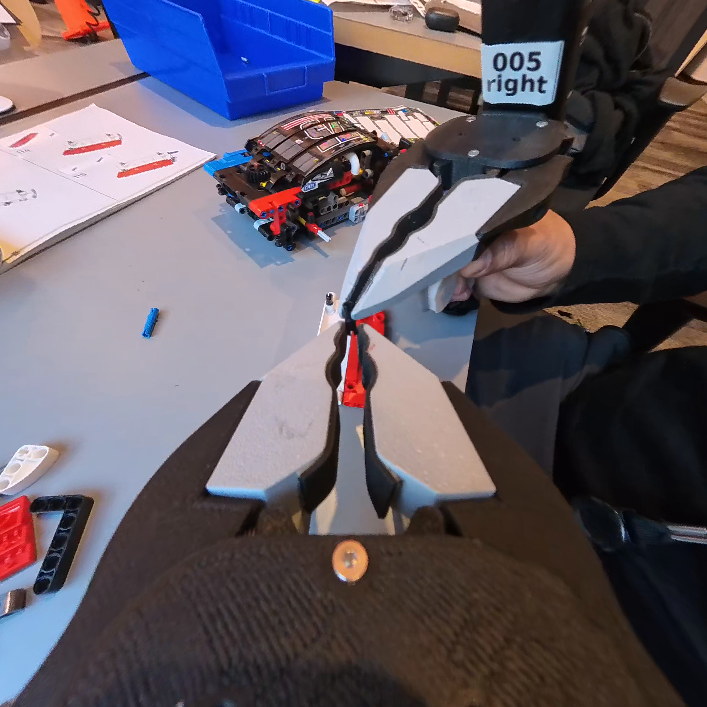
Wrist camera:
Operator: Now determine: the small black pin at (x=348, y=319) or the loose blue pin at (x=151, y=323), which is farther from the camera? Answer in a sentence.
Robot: Of the pair the small black pin at (x=348, y=319) and the loose blue pin at (x=151, y=323), the one farther out is the loose blue pin.
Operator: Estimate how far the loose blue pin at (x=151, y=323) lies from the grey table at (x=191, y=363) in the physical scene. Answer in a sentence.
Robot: The grey table at (x=191, y=363) and the loose blue pin at (x=151, y=323) sit about 4.5 centimeters from each other.
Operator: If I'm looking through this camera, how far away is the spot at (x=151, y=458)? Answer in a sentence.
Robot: The spot at (x=151, y=458) appears at a camera distance of 16.9 centimeters.
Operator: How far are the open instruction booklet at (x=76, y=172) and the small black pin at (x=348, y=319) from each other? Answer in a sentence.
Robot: Measured point to point, the open instruction booklet at (x=76, y=172) and the small black pin at (x=348, y=319) are 37.7 centimeters apart.
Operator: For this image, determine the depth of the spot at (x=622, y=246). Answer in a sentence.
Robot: The distance between the lens and the spot at (x=622, y=246) is 21.9 centimeters.
